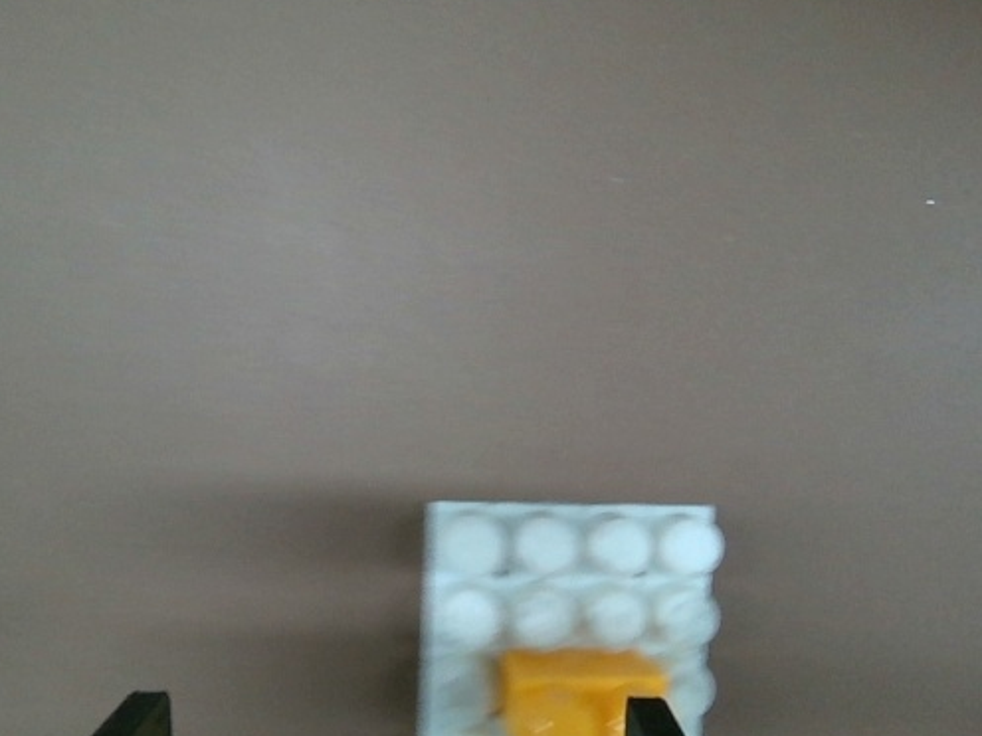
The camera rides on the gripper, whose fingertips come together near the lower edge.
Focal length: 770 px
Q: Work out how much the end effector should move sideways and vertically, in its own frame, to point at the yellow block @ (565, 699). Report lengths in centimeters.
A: 5.5 cm to the right, 5.8 cm down
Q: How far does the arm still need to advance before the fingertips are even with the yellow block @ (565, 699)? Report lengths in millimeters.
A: About 131 mm
